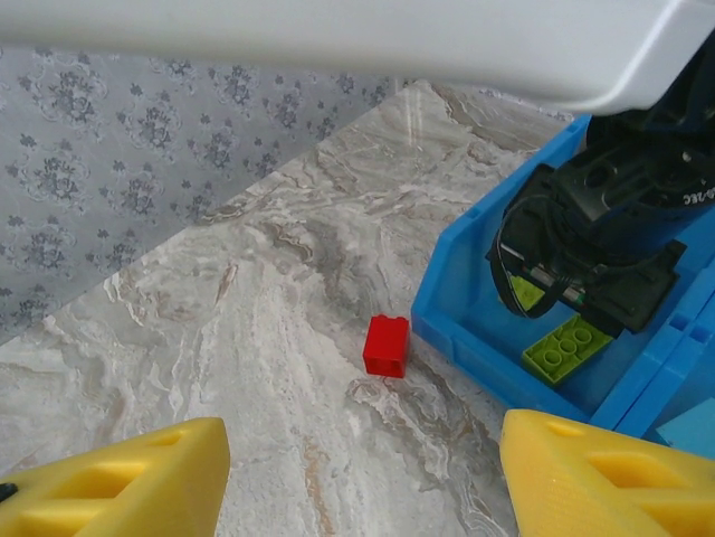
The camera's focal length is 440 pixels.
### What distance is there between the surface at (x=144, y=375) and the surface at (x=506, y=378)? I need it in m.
~0.315 m

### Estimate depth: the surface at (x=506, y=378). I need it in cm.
~29.5 cm

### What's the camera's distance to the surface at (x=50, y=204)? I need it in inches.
~18.3 in

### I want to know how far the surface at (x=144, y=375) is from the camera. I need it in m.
~0.397 m

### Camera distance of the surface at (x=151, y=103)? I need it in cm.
~48.3 cm

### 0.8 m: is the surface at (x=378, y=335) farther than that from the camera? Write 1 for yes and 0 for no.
0

